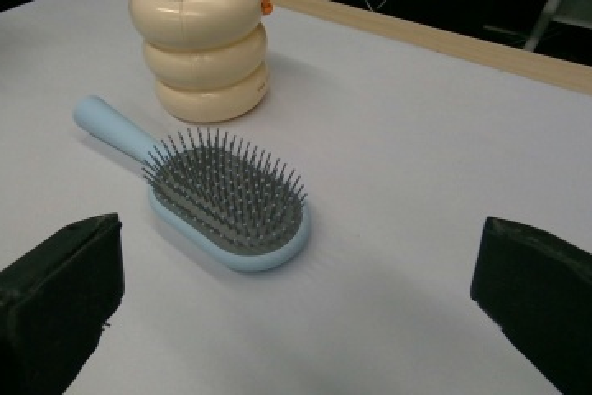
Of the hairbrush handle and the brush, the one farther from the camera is the hairbrush handle.
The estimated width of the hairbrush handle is 25 millimeters.
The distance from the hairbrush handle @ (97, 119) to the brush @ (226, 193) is 135 millimeters.
